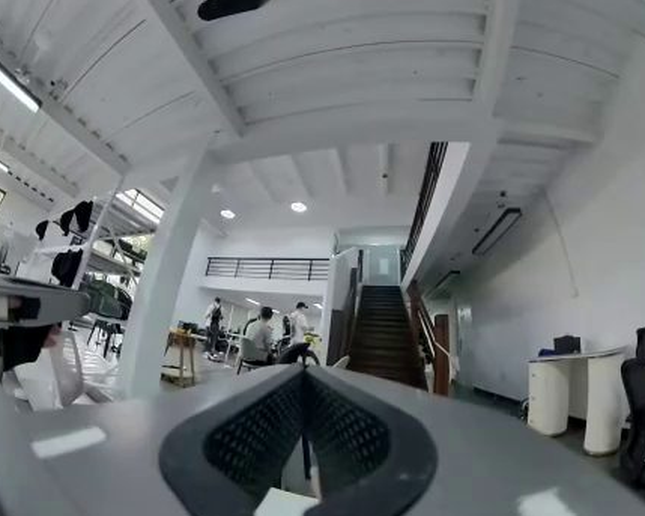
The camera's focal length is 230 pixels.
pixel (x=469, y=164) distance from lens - 5.7 feet
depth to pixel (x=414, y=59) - 4.0 feet
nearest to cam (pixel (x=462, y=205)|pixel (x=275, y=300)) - pixel (x=462, y=205)
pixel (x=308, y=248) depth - 20.6 feet
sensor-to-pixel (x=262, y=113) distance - 5.7 feet
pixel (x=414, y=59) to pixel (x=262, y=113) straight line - 4.3 feet
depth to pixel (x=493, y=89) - 3.7 feet
